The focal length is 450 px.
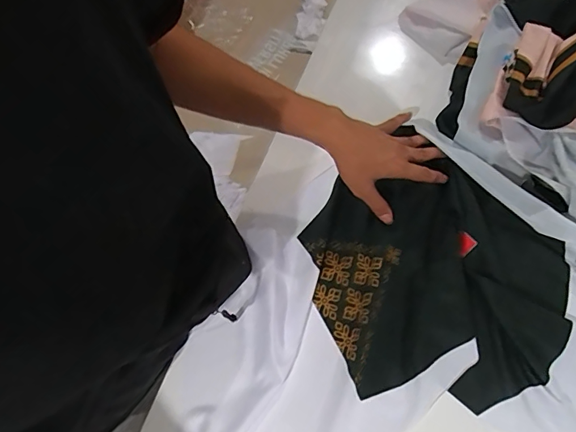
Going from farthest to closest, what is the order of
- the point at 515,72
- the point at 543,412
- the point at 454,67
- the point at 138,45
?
the point at 454,67 > the point at 515,72 > the point at 543,412 > the point at 138,45

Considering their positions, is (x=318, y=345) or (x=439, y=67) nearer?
(x=318, y=345)

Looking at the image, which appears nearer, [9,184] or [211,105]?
[9,184]

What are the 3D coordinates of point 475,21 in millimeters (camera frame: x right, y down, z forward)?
(277, -286, 635)

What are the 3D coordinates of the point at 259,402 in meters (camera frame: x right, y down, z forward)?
(-0.031, 0.212, 0.512)

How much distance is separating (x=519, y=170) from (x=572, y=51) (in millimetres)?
188

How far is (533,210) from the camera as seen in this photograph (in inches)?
21.32

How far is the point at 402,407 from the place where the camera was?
1.656 feet

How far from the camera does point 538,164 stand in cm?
58.1

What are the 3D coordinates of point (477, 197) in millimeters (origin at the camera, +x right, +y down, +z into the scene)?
(248, -25, 563)

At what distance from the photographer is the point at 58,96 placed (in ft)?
1.228

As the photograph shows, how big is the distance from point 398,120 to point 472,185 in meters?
0.130

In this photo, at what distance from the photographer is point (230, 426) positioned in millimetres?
507

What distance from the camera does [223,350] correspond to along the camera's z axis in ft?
1.780

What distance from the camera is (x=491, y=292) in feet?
1.711

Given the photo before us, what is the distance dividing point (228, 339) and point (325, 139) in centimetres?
26.5

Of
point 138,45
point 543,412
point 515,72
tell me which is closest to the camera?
point 138,45

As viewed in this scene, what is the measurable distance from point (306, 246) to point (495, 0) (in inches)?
18.28

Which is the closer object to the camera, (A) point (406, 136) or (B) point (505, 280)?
(B) point (505, 280)

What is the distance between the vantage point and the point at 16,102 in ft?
1.198

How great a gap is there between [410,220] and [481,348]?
0.176 metres

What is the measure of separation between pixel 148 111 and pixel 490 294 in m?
0.427

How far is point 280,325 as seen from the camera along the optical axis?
53.8 centimetres
